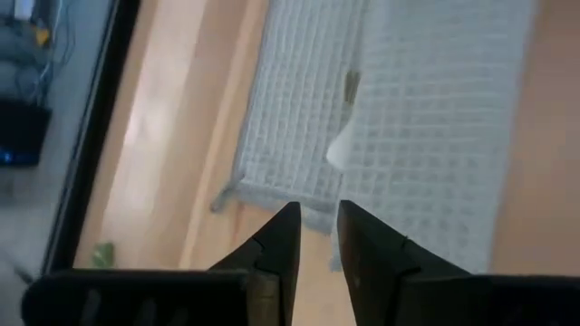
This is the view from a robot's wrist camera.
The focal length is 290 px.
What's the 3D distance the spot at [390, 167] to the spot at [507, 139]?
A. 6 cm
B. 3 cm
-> A. 6 cm
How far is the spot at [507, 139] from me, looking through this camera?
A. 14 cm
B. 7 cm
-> A. 14 cm
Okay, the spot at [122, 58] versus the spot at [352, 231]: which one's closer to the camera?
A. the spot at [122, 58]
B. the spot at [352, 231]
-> B. the spot at [352, 231]
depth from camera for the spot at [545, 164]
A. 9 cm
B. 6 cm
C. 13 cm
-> C. 13 cm
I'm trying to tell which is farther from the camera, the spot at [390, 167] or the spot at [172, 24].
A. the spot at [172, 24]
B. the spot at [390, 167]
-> A. the spot at [172, 24]
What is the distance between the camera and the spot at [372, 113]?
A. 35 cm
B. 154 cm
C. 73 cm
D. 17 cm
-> D. 17 cm
